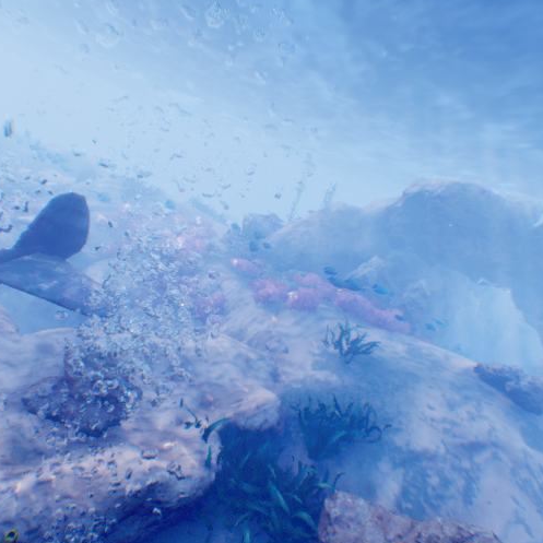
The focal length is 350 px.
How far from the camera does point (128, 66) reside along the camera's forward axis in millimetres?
34953

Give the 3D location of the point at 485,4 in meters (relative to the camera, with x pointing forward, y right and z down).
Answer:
(11.14, 6.48, -8.13)

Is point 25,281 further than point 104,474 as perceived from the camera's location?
Yes

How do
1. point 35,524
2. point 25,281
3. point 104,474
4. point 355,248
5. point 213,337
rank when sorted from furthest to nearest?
1. point 355,248
2. point 213,337
3. point 25,281
4. point 104,474
5. point 35,524

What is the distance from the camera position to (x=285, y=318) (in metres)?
12.6

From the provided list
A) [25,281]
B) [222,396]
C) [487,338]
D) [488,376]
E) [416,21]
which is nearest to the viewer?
[25,281]

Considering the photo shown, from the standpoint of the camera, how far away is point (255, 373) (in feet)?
30.8

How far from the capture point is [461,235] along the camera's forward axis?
1663cm

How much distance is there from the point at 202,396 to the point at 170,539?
10.2 feet

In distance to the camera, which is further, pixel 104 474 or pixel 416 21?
pixel 416 21

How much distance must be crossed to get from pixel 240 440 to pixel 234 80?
2761cm

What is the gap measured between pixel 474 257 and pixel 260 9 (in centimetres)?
1495

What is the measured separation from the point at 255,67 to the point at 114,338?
21.5m

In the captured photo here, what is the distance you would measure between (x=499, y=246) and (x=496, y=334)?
36.7ft

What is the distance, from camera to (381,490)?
705 cm

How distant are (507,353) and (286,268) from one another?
20.3m

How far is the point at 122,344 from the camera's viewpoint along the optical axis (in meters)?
7.72

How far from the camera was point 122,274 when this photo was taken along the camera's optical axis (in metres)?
15.9

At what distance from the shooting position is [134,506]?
14.9 feet

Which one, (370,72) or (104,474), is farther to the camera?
(370,72)

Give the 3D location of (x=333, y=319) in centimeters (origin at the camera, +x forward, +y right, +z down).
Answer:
(1286, 221, 175)

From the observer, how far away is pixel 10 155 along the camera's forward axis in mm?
26695

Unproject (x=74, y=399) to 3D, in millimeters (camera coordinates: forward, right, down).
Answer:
(5444, -3191, 2068)
